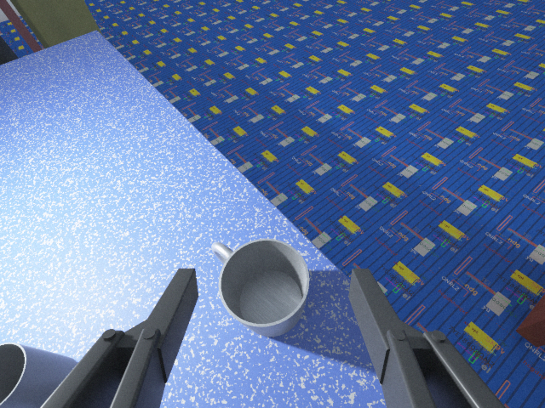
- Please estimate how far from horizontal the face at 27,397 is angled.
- 89°.
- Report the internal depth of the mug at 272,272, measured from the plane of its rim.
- 0.06 meters.
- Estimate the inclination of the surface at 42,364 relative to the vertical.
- 1°.
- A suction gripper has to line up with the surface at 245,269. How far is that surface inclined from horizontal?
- 85°.
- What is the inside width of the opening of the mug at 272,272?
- 0.07 meters.
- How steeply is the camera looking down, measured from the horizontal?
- 53°.
